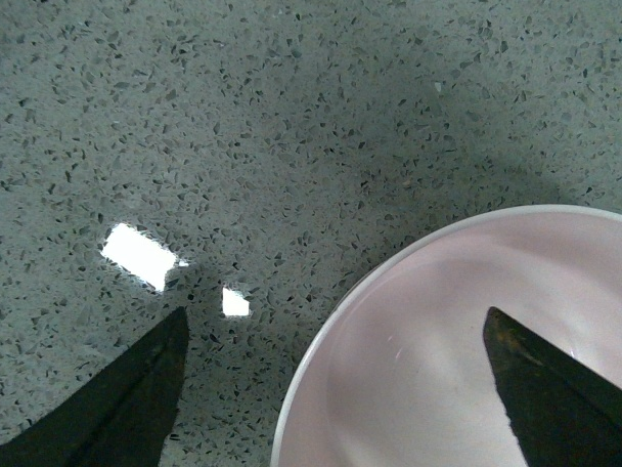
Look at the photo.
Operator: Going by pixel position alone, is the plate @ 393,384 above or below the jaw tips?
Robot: below
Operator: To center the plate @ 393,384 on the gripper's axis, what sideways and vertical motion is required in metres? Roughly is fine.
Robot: right by 0.02, down by 0.04
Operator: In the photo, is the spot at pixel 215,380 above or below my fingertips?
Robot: below
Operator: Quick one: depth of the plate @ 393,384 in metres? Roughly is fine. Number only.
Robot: 0.13
